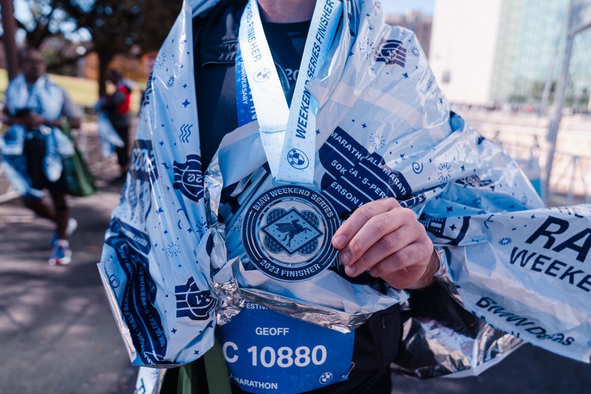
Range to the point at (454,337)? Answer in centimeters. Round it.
about 93 cm

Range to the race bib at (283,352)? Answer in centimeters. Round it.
about 78 cm

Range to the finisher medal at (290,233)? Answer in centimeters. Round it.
about 68 cm

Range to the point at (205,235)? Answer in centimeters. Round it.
about 70 cm

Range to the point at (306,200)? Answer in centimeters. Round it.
about 68 cm

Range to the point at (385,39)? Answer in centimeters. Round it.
about 82 cm

